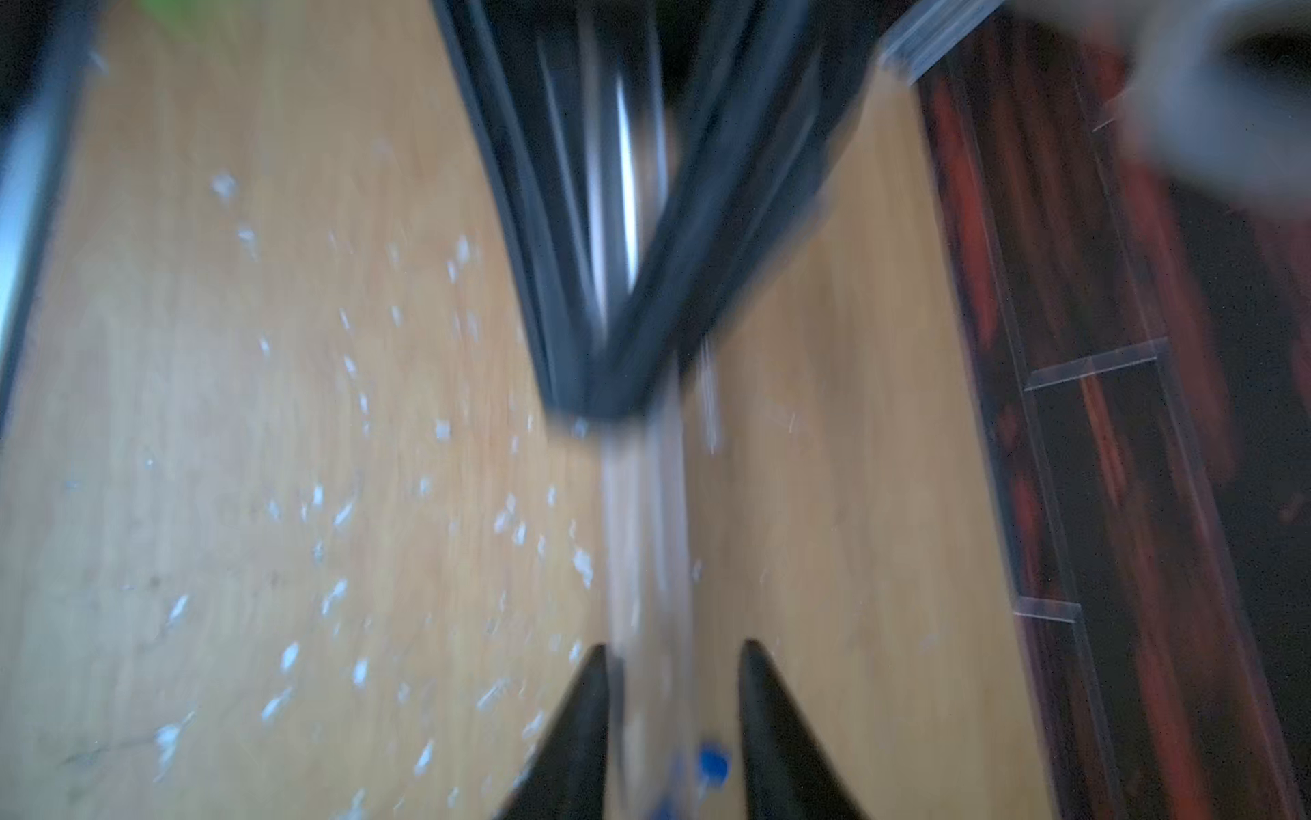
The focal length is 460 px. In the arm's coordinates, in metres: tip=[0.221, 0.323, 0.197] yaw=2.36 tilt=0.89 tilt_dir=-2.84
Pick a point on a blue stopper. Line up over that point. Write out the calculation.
Blue stopper: pixel (713, 767)
Where the gripper would land: (494, 595)
Offset right in the image: about 0.140 m
Offset up in the image: about -0.097 m
Image right, in the arm's axes = (cos(yaw), sin(yaw)) = (cos(2.36), sin(2.36)) = (-0.710, 0.704)
Image up, in the arm's axes = (-sin(yaw), cos(yaw)) = (-0.704, -0.710)
Move = offset right * image right + offset up * image up = 0.140 * (-0.710, 0.704) + (-0.097) * (-0.704, -0.710) = (-0.031, 0.167) m
Target = tip + move = (0.221, 0.323) + (-0.031, 0.167) = (0.190, 0.490) m
Length of the move = sqrt((-0.031)^2 + 0.167^2) = 0.170 m
Lined up already (within 0.02 m)? 0.170 >= 0.02, so no
